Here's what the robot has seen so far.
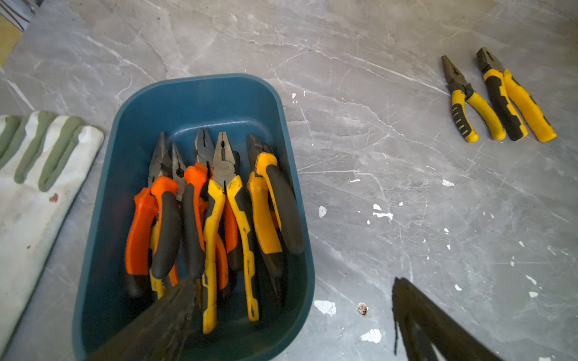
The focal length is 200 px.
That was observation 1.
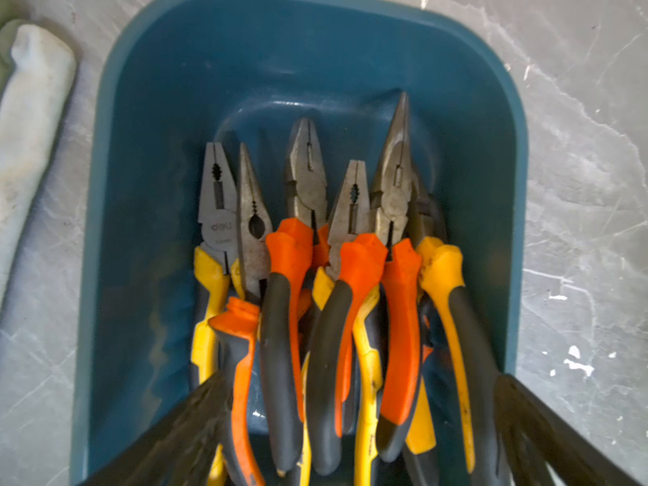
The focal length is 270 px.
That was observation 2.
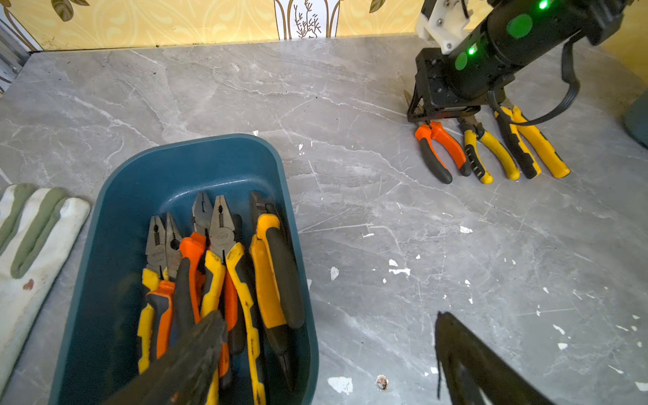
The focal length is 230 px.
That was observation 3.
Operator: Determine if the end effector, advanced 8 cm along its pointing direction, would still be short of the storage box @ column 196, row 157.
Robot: yep
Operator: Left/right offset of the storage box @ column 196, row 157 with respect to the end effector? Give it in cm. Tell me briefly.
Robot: Around 14.1 cm to the left.
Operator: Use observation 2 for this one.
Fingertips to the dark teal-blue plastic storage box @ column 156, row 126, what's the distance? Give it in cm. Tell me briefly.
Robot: 12.6 cm, roughly.
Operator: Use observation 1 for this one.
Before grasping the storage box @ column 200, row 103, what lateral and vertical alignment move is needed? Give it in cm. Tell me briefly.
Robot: The offset is 10.9 cm to the left and 5.0 cm up.
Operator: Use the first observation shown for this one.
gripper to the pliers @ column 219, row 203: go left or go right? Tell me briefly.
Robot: Left, I think.
